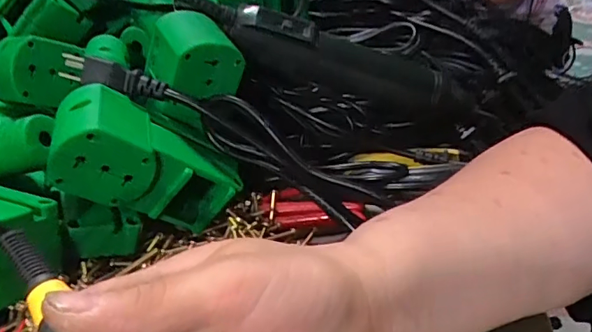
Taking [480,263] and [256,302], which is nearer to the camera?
[256,302]

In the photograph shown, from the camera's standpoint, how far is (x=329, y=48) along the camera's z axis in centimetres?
39.9

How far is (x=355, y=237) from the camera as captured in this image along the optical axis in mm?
209

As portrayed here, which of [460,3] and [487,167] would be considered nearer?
[487,167]

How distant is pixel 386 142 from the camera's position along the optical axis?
0.457 meters

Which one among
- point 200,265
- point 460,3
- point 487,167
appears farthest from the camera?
point 460,3

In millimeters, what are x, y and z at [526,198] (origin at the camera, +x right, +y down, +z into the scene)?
(120, 17, 253)

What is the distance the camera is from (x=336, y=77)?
0.391 meters

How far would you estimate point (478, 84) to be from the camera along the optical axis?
0.443 m

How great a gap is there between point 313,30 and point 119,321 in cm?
28.0

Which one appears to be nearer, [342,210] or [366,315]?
[366,315]

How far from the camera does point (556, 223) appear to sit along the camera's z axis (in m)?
0.244

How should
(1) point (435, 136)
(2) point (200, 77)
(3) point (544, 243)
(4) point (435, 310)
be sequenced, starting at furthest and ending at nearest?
1. (1) point (435, 136)
2. (2) point (200, 77)
3. (3) point (544, 243)
4. (4) point (435, 310)

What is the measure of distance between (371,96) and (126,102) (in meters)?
0.203

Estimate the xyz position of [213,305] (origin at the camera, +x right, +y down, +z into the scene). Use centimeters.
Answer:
(-2.6, 4.4, 15.2)

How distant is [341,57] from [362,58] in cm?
1.6

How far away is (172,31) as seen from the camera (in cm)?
32.4

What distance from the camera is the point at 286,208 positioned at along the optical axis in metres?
0.377

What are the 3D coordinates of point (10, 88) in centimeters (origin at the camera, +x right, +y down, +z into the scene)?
(-21.0, -5.7, 35.6)

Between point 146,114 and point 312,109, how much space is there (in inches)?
6.83

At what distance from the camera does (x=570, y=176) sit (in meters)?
0.264

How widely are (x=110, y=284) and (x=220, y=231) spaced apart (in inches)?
6.29

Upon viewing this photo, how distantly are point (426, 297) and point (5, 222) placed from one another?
0.215 meters
